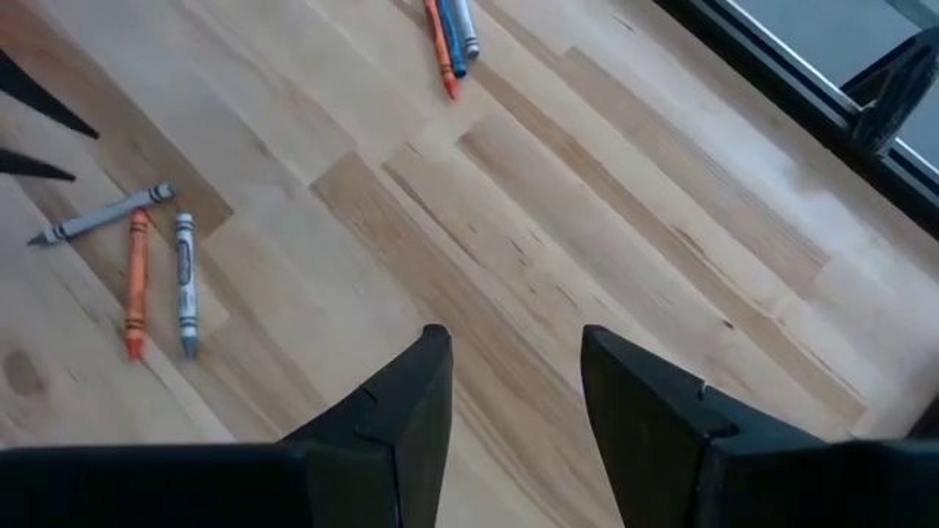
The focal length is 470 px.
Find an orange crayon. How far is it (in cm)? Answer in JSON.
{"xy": [135, 321], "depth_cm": 28.2}
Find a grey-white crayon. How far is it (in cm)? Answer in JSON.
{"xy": [157, 192], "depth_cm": 29.8}
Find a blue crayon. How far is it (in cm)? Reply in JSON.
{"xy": [451, 35], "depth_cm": 32.8}
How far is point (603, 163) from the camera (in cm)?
32.0
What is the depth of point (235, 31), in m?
0.330
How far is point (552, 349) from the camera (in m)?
0.294
